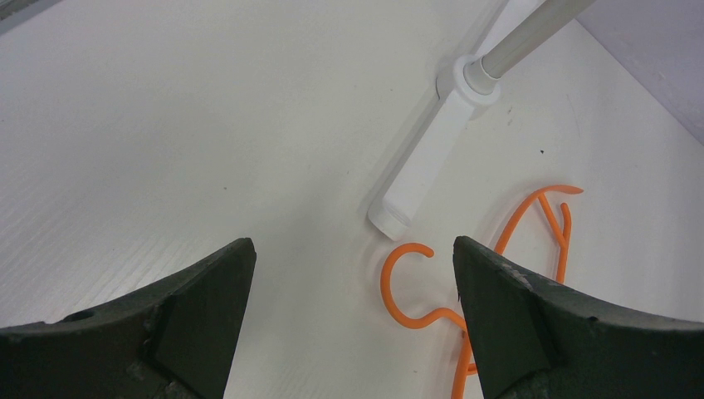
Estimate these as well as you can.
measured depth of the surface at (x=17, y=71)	21cm
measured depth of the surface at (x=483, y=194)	34cm
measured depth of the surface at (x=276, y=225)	25cm
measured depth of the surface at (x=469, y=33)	40cm
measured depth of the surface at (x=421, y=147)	30cm
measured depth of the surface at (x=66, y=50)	23cm
